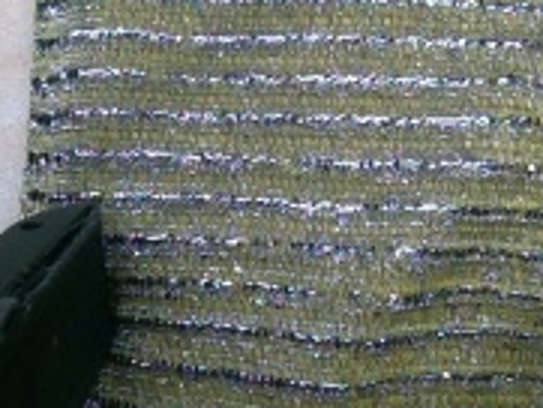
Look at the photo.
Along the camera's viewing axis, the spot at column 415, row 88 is 0.109 metres out.
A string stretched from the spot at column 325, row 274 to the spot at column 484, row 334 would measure 0.029 metres.
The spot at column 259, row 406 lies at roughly 0.105 metres from the camera.
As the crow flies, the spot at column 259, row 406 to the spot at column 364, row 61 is 0.060 metres.
